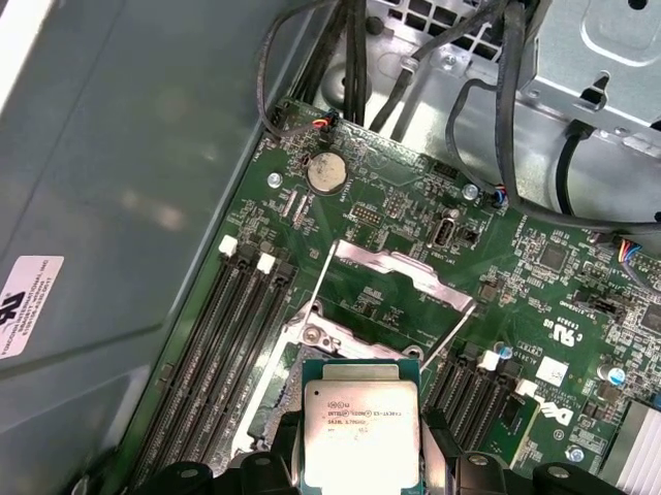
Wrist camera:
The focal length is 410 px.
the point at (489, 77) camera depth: 0.22 m
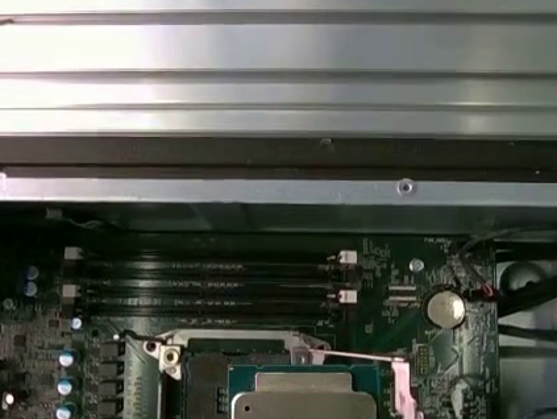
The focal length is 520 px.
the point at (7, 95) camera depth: 0.33 m
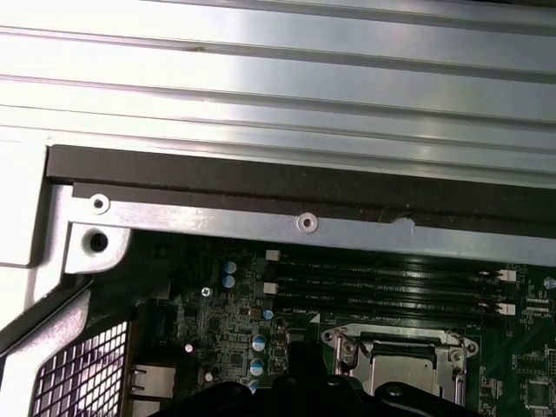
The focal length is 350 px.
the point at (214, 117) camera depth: 0.26 m
